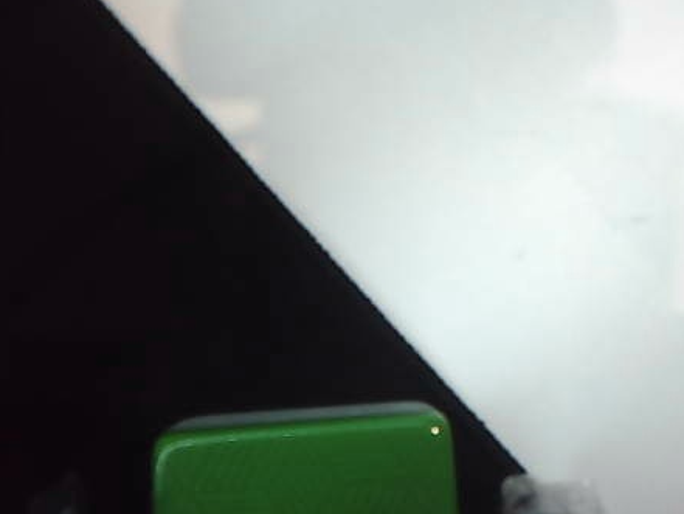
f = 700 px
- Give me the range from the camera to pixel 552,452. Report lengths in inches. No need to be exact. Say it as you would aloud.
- five inches
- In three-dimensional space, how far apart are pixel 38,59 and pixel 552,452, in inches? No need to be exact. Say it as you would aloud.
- five inches
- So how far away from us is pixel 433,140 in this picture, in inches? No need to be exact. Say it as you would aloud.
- five inches
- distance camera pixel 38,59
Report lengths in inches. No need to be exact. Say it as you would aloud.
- five inches
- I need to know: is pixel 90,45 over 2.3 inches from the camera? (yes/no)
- yes
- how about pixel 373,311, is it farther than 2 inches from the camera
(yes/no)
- yes
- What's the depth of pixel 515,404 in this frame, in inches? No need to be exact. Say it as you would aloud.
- five inches
